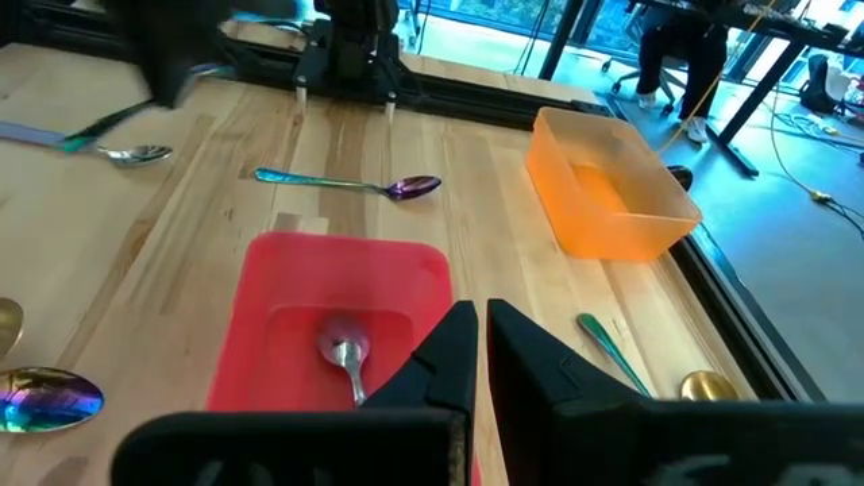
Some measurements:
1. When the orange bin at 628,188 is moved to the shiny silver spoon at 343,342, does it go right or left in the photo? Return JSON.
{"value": "left"}
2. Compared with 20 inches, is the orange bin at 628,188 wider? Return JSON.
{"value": false}
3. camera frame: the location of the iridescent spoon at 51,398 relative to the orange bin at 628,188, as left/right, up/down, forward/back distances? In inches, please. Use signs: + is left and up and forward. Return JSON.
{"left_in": 17.1, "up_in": -5.9, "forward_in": -11.4}
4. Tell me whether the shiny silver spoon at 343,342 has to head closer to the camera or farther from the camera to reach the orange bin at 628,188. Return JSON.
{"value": "farther"}
